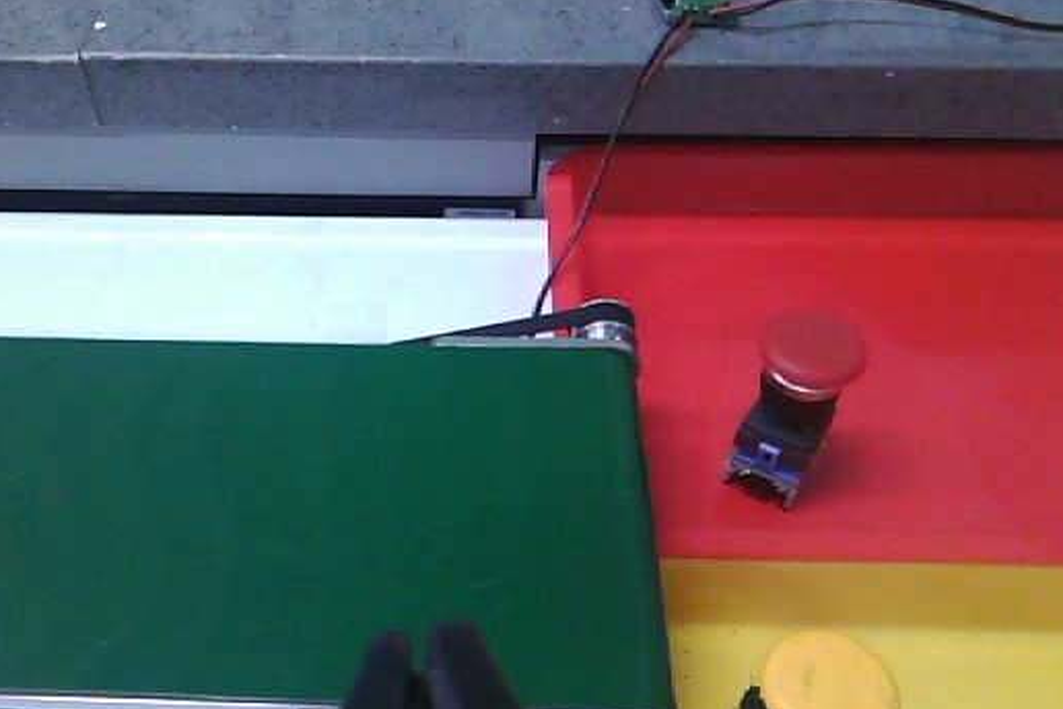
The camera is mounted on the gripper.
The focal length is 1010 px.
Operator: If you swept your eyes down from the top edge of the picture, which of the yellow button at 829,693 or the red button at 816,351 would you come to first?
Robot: the red button
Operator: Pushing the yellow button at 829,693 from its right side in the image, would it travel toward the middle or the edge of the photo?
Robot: the middle
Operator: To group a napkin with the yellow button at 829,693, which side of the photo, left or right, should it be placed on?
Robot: right
